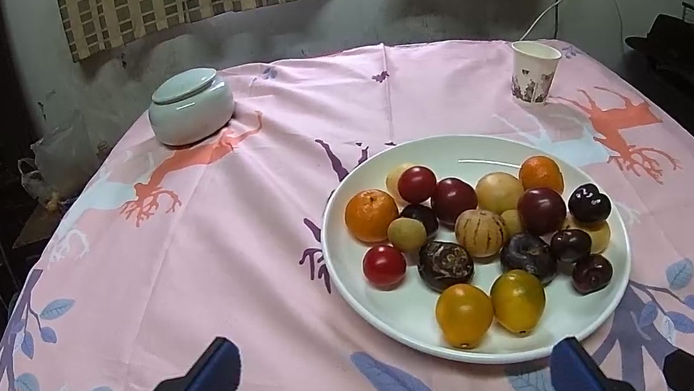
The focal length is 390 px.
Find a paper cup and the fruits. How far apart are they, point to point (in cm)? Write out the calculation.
Paper cup: pixel (534, 72), depth ≈ 46.7 cm
Fruits: pixel (478, 233), depth ≈ 28.3 cm
Difference across the image ≈ 25.0 cm
Depth difference = 46.7 − 28.3 = 18.4 cm
Total distance = √(difference across the image² + depth difference²) = √(25.0² + 18.4²) = 31.0 cm
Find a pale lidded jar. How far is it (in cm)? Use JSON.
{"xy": [191, 104], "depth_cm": 46.8}
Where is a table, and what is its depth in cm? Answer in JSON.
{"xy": [243, 283], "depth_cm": 30.7}
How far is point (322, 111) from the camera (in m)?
0.524
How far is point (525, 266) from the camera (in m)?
0.270
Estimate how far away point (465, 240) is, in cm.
28.9
